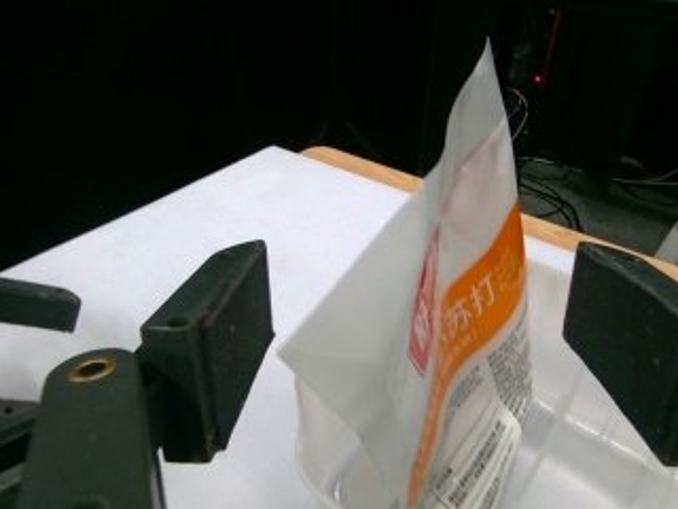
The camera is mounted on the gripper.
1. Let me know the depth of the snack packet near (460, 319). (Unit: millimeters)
Depth: 167 millimeters.
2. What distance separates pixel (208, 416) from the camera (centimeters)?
Looks like 7.4 centimeters.
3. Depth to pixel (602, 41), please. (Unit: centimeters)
139.3 centimeters, roughly.
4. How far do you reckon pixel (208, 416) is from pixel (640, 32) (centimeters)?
Best guess: 156.7 centimeters.
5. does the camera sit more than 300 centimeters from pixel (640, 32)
Nope
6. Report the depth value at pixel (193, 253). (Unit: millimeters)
The camera is 412 millimeters from pixel (193, 253).
